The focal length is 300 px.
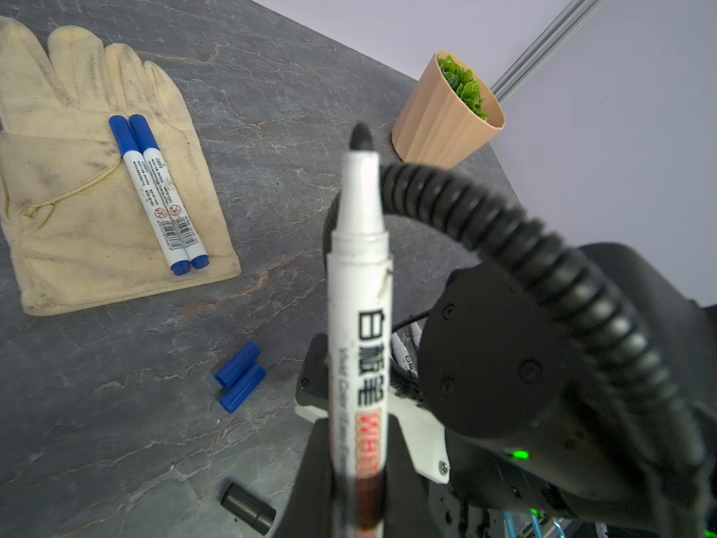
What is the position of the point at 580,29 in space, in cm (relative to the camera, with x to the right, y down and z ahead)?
(46.7, -47.3, 64.7)

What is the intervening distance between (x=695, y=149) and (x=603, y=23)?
0.301 m

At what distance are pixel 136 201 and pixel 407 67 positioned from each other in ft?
1.986

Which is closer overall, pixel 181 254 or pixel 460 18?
pixel 181 254

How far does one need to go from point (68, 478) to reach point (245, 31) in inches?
19.07

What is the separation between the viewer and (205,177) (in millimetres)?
274

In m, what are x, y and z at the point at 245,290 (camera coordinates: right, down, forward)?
(-0.098, 0.017, 0.260)

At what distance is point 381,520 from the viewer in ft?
0.211

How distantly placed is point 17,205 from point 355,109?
41.0 centimetres

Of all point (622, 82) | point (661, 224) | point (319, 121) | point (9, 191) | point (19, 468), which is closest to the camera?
point (19, 468)

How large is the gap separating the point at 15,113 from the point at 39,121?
13mm

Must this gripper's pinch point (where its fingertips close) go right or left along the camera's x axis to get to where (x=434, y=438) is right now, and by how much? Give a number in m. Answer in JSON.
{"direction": "right", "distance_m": 0.045}

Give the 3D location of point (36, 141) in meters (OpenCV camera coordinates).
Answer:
(-0.234, -0.087, 0.211)

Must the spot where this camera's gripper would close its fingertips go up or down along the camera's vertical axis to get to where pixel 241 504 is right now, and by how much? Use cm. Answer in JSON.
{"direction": "down", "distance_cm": 8.8}

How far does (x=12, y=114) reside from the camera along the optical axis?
0.210 m

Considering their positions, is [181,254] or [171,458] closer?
[171,458]

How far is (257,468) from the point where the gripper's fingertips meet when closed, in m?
0.157

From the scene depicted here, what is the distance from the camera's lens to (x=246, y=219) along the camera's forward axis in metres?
0.290

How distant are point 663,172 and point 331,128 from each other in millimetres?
587

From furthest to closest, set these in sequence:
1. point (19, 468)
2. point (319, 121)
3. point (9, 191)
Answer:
point (319, 121)
point (9, 191)
point (19, 468)

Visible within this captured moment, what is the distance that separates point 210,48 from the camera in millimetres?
360

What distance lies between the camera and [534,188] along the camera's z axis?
0.705 metres

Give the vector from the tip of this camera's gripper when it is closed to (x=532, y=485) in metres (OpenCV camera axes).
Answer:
(0.081, 0.041, 0.044)

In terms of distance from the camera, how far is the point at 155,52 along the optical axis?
0.312m

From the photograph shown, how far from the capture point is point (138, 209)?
0.235 metres

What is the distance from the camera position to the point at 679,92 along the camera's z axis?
0.532 m

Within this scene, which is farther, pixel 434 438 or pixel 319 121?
pixel 319 121
